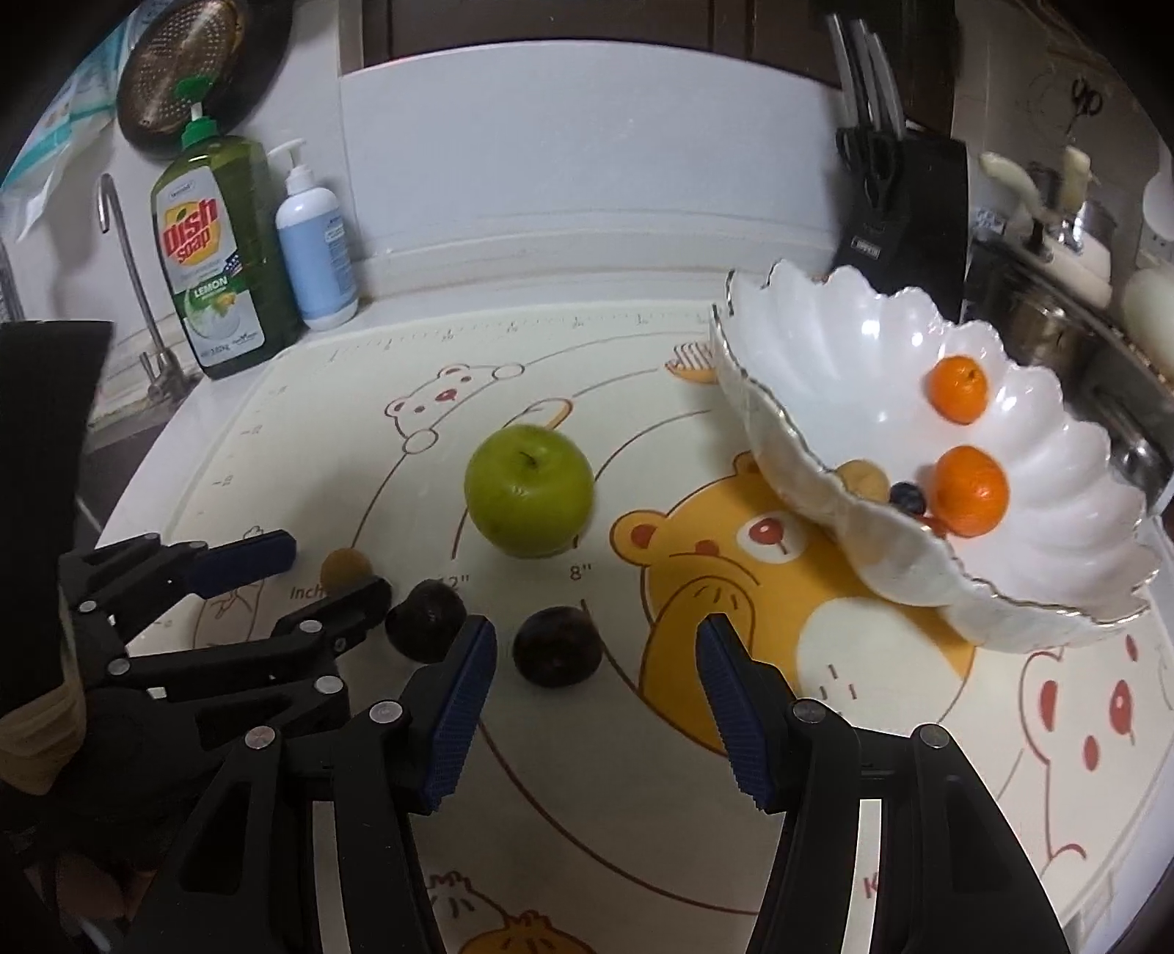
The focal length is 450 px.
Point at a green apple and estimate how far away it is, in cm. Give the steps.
Position in the image: (527, 478)
Edges: (529, 424), (529, 557)
Size in the image = 557 − 424 = 133 px
Physical size ≈ 4.8 cm
Distance from the camera = focal length × physical size / size in the image = 450 × 4.8 / 133 = 16.2 cm
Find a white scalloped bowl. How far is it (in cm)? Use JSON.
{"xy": [821, 369], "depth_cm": 25.9}
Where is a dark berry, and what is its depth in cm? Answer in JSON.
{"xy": [556, 643], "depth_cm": 13.0}
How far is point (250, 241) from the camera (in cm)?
24.1
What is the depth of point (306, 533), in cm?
18.5
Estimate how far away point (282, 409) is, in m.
0.26
